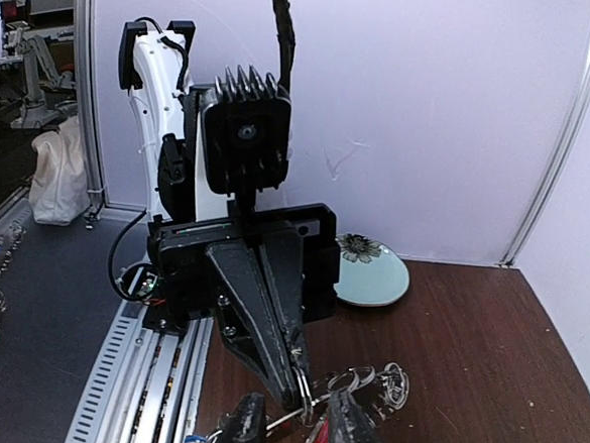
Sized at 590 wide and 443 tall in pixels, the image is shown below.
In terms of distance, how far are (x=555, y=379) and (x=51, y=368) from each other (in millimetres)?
831

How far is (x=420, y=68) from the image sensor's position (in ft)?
1.825

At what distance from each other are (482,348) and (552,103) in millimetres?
537

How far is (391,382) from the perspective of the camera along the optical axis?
17.54 inches

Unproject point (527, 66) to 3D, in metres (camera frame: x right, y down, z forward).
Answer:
(0.472, -0.314, 0.532)

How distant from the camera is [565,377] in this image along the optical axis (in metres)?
0.458

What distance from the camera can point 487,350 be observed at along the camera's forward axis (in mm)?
513

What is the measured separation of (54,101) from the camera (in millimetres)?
1006

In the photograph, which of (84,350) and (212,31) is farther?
(212,31)

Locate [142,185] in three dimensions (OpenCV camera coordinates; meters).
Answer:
(-0.324, -0.078, 0.677)

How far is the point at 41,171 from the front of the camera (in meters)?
0.566

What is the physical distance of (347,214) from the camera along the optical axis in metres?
0.723

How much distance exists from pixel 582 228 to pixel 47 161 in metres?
1.118

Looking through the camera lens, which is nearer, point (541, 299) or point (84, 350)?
point (84, 350)

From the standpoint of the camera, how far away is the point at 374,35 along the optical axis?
0.527m

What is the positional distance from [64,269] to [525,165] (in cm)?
98.1

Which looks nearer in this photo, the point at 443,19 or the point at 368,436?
the point at 368,436

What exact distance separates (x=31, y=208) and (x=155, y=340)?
499mm

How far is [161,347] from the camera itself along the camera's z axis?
446 millimetres

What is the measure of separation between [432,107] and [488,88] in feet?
0.428

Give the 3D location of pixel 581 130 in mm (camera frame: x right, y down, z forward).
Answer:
(640, -203, 560)

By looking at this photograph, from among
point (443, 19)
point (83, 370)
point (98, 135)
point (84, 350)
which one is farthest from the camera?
point (98, 135)

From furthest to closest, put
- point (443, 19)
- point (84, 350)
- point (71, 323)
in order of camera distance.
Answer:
point (443, 19) → point (71, 323) → point (84, 350)
